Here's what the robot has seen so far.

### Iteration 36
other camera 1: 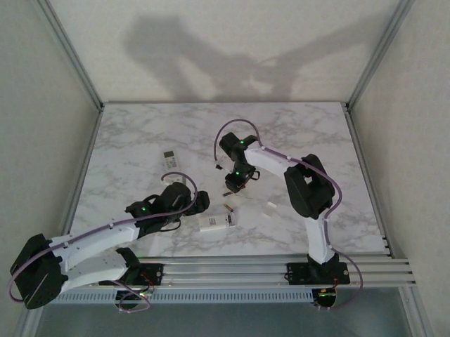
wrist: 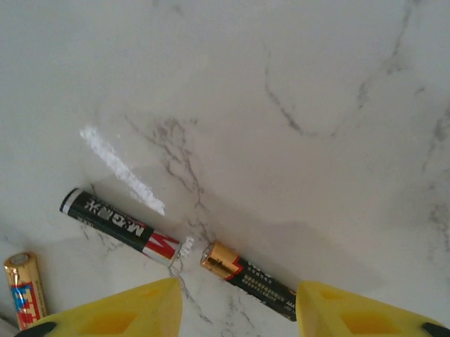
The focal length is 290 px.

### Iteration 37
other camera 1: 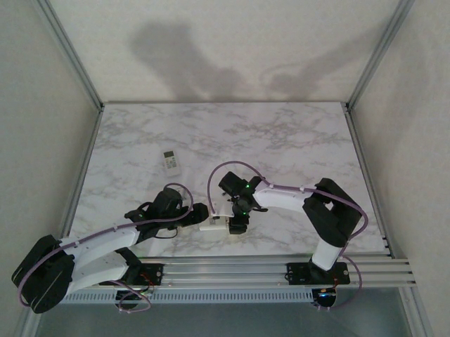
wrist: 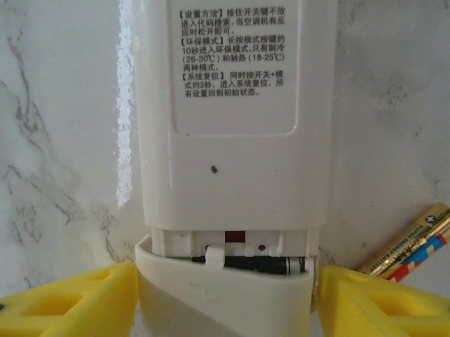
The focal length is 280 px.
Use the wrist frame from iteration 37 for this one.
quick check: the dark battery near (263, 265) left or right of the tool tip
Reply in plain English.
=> It's right for the dark battery near (263, 265).
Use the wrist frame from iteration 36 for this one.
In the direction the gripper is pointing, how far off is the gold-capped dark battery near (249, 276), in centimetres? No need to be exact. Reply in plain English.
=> Estimated 1 centimeter.
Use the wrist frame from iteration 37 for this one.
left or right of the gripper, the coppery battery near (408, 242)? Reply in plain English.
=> I'm going with right.
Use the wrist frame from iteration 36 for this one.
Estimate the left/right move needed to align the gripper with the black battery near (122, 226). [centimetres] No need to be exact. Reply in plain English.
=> 4 centimeters to the left, roughly.
